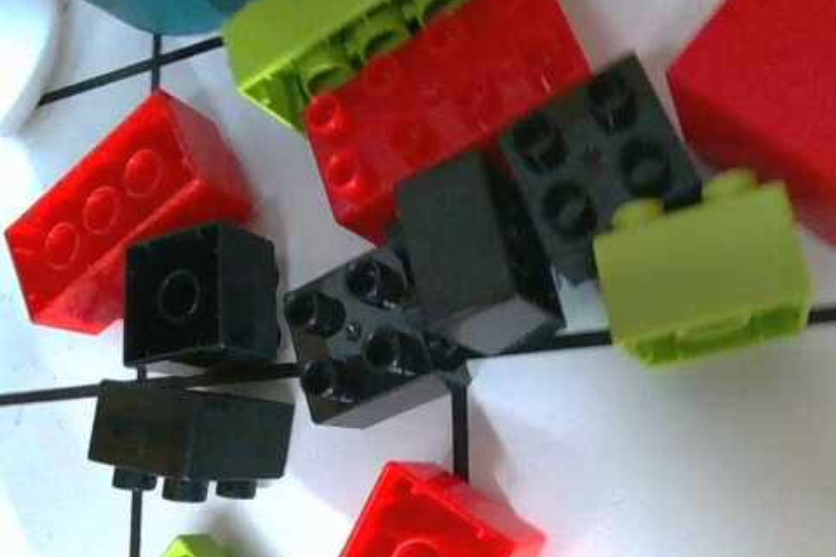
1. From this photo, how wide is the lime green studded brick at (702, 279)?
It measures about 3.1 cm.
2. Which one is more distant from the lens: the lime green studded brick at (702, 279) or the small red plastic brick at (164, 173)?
The small red plastic brick is more distant.
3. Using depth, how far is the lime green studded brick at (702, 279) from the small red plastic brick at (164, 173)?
13.5 cm or so.
